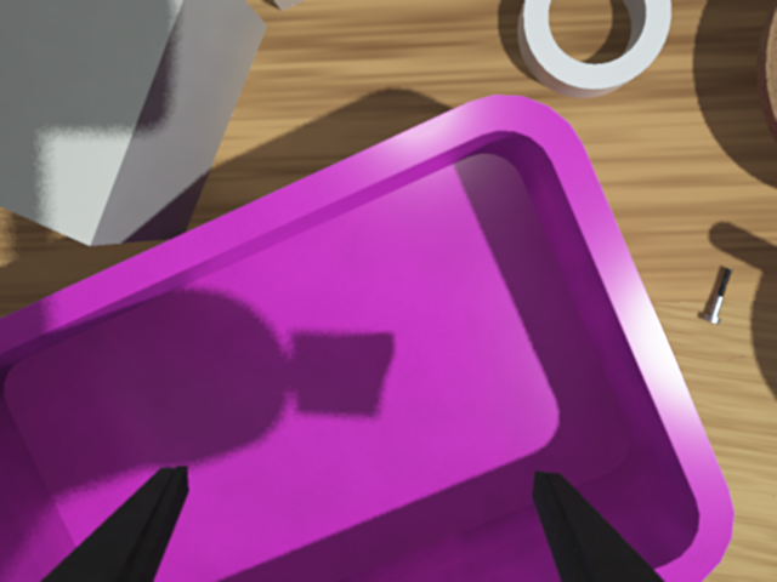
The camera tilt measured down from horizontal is 83 degrees.
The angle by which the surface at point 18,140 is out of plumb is 90 degrees.
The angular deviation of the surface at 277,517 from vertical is 90 degrees.
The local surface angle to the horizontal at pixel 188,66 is 90 degrees.
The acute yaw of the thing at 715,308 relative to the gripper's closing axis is 75 degrees.
